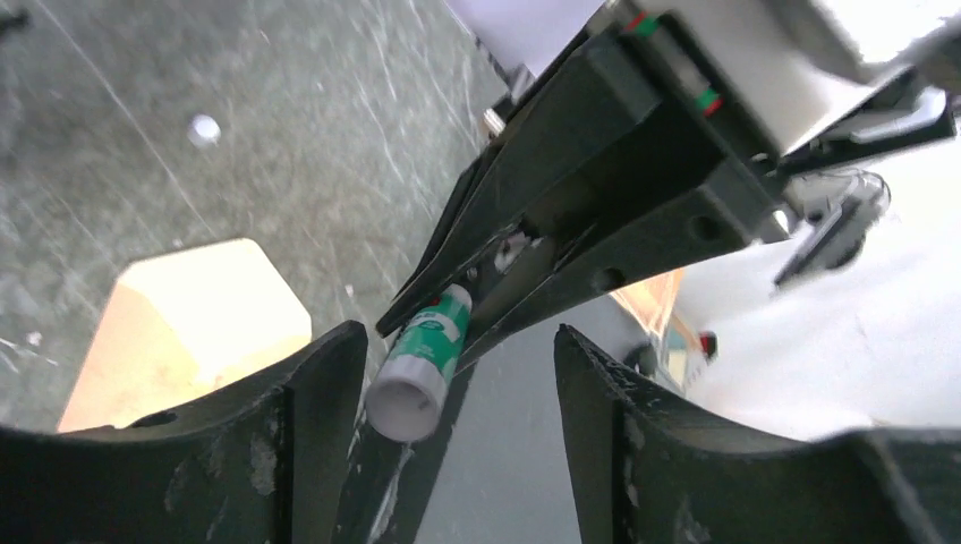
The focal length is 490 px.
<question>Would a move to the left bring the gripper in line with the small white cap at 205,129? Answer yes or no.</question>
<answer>Yes</answer>
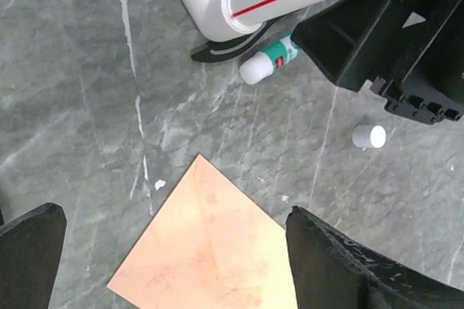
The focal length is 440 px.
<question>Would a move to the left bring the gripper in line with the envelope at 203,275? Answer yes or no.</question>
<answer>No</answer>
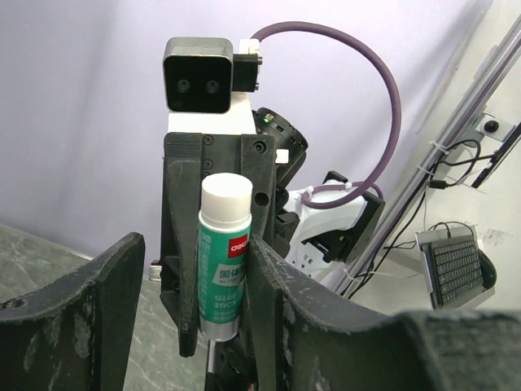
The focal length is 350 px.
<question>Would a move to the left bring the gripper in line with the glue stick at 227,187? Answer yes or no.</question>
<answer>No</answer>
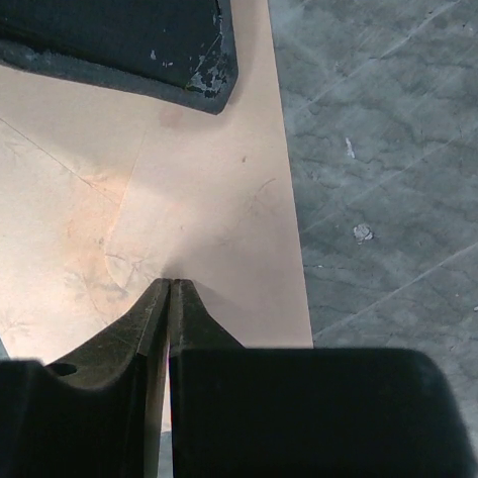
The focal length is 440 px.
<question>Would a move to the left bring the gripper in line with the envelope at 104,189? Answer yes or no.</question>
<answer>Yes</answer>
